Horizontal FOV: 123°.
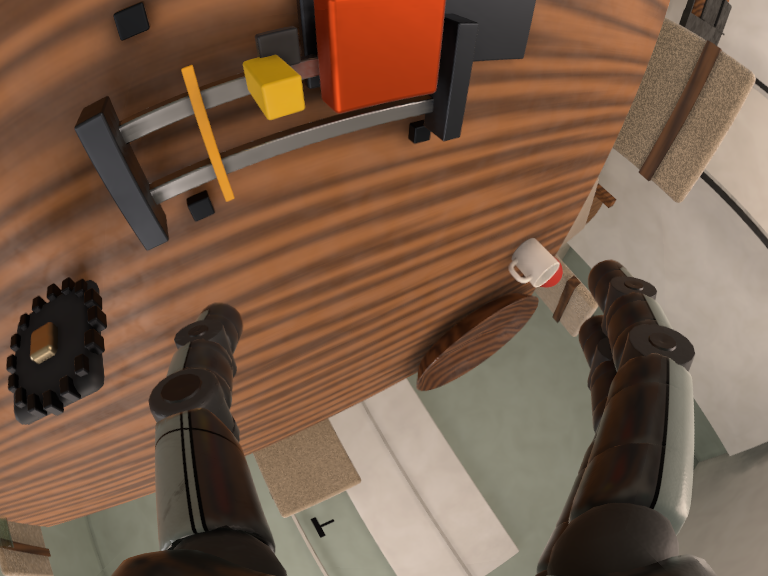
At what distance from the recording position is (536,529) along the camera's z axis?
7.980 ft

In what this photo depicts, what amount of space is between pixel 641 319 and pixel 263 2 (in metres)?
0.291

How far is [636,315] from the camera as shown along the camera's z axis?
0.248 feet

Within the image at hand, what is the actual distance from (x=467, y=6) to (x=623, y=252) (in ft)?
10.391

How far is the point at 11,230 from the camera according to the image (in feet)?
0.618

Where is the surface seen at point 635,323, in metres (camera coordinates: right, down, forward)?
(0.062, 0.009, 0.073)

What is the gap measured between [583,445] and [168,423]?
3721 millimetres

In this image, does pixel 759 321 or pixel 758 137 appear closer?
pixel 758 137

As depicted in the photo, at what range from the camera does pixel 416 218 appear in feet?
1.628

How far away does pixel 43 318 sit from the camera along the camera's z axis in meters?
0.201

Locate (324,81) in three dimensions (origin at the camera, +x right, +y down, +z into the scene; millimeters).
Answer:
(-43, -148, 225)

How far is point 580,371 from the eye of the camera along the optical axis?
129.47 inches

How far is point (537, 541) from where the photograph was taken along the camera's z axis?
2.367 metres

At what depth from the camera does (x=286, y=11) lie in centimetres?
20.7

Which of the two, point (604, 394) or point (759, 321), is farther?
point (759, 321)

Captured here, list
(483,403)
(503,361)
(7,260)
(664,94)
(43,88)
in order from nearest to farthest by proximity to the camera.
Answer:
1. (43,88)
2. (7,260)
3. (664,94)
4. (483,403)
5. (503,361)

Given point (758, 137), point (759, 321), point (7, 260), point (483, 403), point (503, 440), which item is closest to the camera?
point (7, 260)

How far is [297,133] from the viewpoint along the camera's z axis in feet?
0.862

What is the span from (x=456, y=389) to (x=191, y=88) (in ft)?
10.861

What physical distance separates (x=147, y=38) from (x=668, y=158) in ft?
3.547

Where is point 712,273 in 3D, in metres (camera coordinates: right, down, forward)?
(2.477, -0.109, 1.889)

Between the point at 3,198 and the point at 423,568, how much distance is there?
3129mm

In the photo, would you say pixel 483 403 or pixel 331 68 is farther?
pixel 483 403
